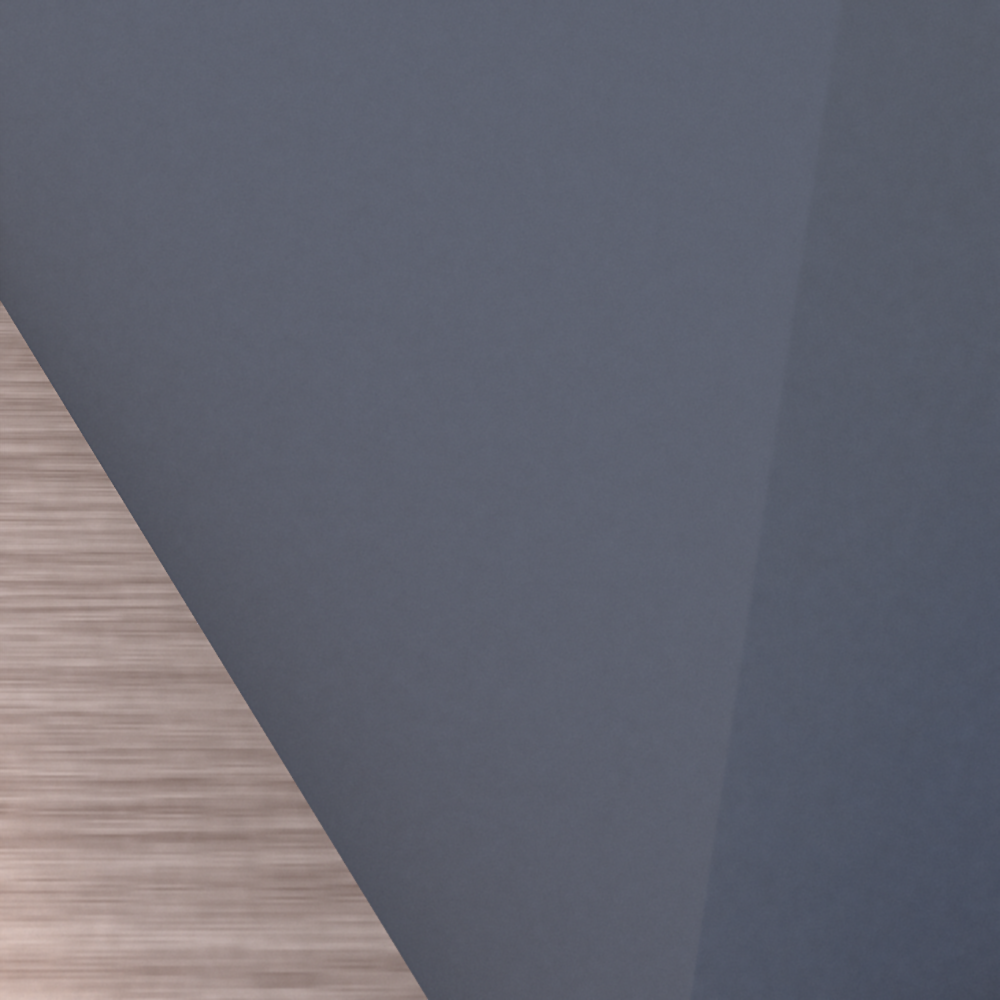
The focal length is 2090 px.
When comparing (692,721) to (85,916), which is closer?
(692,721)

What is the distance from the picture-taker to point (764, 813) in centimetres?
22.0

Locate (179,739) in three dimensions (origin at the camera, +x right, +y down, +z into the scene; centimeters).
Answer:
(-5.7, 4.2, 37.1)

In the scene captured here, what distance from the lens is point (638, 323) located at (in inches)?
7.82

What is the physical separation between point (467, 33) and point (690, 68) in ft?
0.140

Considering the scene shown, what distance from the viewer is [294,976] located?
0.334m

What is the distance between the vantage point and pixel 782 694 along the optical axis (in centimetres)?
20.8

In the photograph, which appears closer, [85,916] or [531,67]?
[531,67]

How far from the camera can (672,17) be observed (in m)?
0.176

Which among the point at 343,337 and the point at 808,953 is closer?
the point at 808,953

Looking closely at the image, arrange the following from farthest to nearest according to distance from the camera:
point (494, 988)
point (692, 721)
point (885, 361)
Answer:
point (494, 988)
point (692, 721)
point (885, 361)

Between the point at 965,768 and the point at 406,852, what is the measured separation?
108 mm

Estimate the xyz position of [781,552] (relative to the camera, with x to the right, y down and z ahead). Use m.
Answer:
(0.026, 0.005, 0.193)

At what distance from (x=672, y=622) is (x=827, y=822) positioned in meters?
0.033

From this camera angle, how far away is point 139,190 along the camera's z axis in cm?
33.9

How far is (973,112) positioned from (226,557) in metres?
0.213

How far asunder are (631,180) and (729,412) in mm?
23

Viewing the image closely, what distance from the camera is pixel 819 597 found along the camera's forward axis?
0.201m

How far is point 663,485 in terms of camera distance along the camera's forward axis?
20.4cm

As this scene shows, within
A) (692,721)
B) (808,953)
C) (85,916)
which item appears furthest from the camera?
(85,916)

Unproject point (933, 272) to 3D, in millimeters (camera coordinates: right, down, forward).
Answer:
(37, -19, 179)

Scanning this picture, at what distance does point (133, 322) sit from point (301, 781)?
8.6 cm

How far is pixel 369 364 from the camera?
0.878 ft
